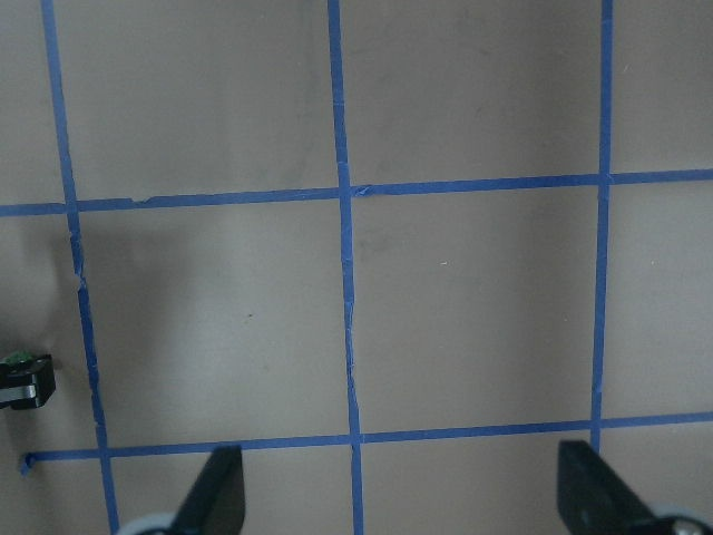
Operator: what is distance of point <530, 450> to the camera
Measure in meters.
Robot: 0.514 m.
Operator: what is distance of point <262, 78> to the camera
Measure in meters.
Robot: 0.447 m.
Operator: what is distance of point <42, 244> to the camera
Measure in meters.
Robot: 0.464 m.
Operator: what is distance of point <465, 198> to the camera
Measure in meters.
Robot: 0.470 m.
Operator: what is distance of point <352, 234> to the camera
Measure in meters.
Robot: 0.472 m.
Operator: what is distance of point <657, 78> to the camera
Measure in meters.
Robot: 0.456 m.
